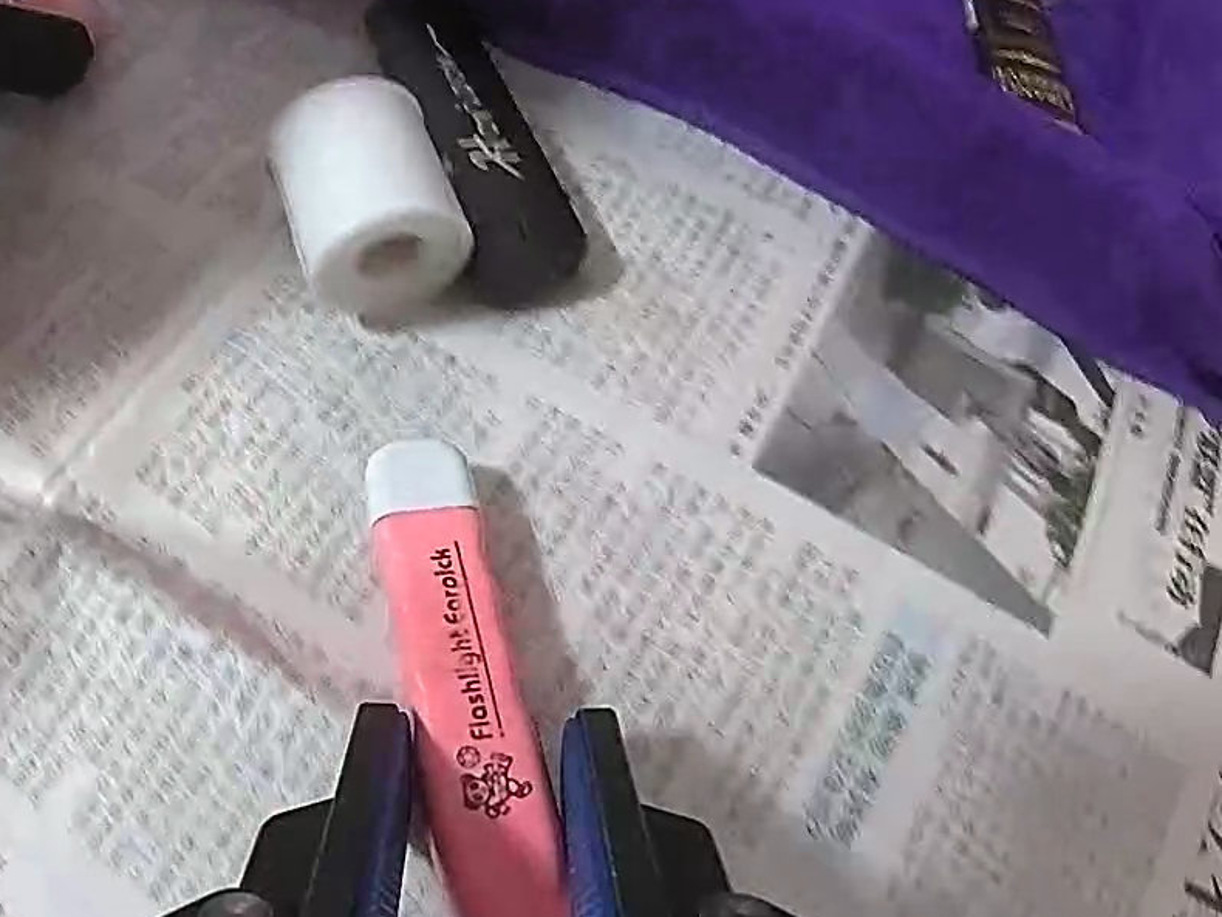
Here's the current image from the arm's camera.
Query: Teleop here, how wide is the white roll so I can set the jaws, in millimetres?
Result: 28 millimetres
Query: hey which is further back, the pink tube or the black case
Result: The black case
